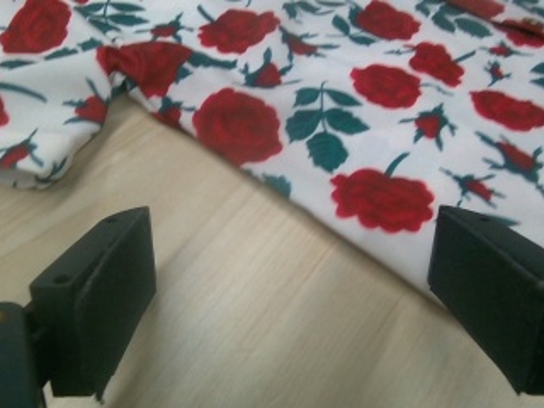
Depth order question: does the spot at pixel column 368, row 247 come after the spot at pixel column 413, row 50 going away from the camera? Format: JSON
Answer:
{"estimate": false}
Along the viewing direction, how far away is the spot at pixel column 106, row 262, in inches? No need to be exact. Format: JSON
Answer:
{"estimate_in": 3}
What is the depth value of the spot at pixel column 402, row 351, in inches? No need to be exact. Format: JSON
Answer:
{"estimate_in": 4}
What's the difference between how far the spot at pixel column 286, row 73 is and how far the spot at pixel column 425, row 345 is from the camera, in inches? No need to be exact. Format: JSON
Answer:
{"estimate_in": 2}
is the camera less than 10 inches away from the spot at pixel column 478, row 155
Format: JSON
Answer:
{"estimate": true}
